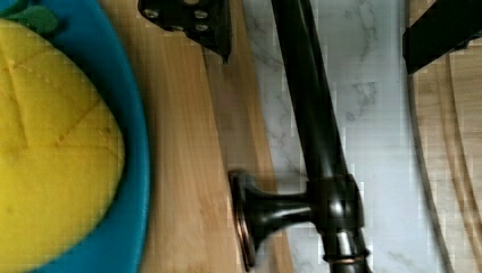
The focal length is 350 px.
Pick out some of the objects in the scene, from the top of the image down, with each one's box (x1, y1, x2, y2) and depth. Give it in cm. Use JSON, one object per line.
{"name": "blue plate", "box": [35, 0, 150, 273], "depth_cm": 15.7}
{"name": "black metal handle", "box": [230, 0, 371, 273], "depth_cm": 17.9}
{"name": "yellow fabric lemon", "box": [0, 19, 124, 273], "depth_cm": 10.8}

